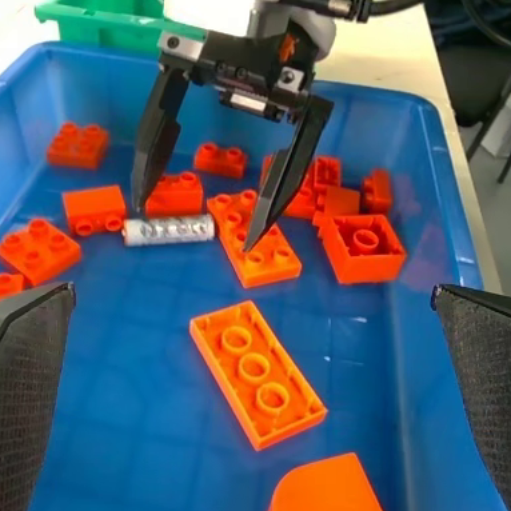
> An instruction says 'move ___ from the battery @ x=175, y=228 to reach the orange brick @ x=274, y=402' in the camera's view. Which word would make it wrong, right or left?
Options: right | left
left
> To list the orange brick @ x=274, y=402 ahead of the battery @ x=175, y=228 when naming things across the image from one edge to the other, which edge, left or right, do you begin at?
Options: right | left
right
